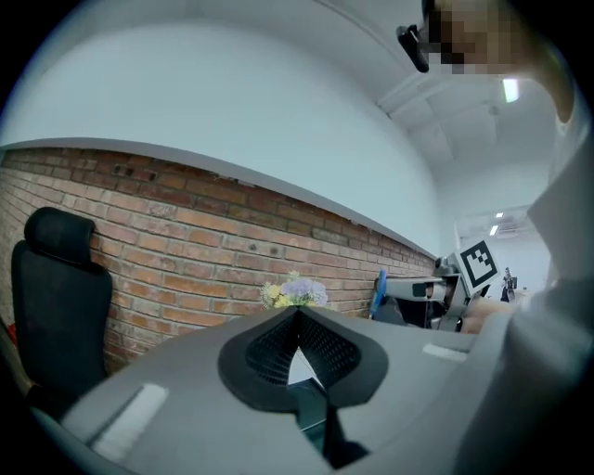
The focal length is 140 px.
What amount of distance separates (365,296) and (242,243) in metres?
0.76

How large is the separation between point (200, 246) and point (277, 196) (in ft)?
1.16

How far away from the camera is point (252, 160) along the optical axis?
15.71 inches

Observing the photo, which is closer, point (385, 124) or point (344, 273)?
point (344, 273)

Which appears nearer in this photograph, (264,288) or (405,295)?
(405,295)

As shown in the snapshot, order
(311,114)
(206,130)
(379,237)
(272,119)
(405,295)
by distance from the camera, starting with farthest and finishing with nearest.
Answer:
1. (379,237)
2. (311,114)
3. (272,119)
4. (206,130)
5. (405,295)

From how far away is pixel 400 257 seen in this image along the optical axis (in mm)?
1035

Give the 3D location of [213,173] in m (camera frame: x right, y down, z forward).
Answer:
(-0.315, -0.239, 0.460)

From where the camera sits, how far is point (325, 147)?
54.7 cm

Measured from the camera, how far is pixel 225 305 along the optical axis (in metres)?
0.44

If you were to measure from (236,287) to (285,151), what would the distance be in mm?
518

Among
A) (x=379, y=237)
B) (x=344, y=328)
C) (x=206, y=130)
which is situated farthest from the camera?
(x=379, y=237)

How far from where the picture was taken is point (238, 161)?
37.8 cm

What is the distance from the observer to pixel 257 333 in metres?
0.07

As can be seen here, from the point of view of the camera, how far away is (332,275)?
2.192 ft

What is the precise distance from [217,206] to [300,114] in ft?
1.74

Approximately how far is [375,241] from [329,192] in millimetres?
562

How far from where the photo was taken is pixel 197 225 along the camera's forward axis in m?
0.43

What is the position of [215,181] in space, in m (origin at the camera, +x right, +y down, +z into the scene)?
(-0.300, -0.205, 0.464)

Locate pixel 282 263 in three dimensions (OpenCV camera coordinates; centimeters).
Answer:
(-5.4, 11.3, 55.6)

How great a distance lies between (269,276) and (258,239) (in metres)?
0.15

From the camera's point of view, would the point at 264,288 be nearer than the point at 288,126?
Yes

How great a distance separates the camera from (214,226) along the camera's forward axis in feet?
1.49
